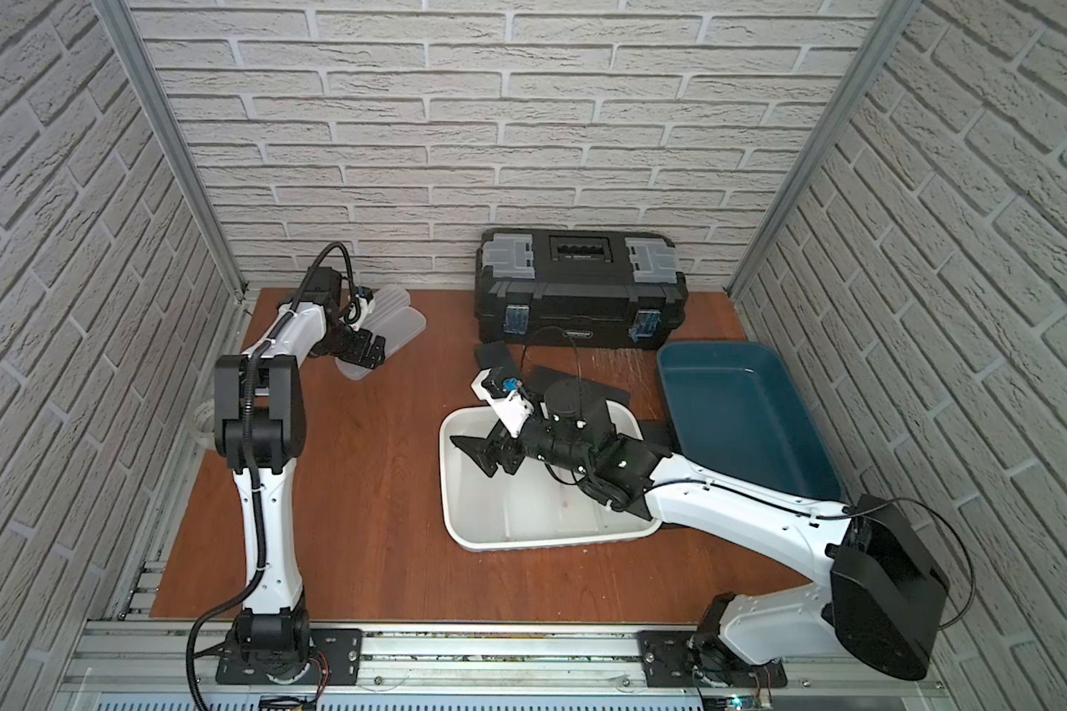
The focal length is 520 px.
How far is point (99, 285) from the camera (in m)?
0.792
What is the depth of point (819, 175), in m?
0.994
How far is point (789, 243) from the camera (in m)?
1.082
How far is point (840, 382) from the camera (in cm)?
93.0
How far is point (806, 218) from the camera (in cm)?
103.2
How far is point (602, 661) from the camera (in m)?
0.768
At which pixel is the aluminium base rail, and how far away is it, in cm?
(406, 679), 74.4 cm
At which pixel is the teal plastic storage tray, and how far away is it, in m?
(745, 417), 1.050 m
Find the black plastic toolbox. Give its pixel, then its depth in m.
(547, 287), 0.996 m
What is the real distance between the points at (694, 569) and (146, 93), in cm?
120.2
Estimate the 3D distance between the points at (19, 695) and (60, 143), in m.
0.720
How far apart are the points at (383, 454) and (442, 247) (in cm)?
49.0
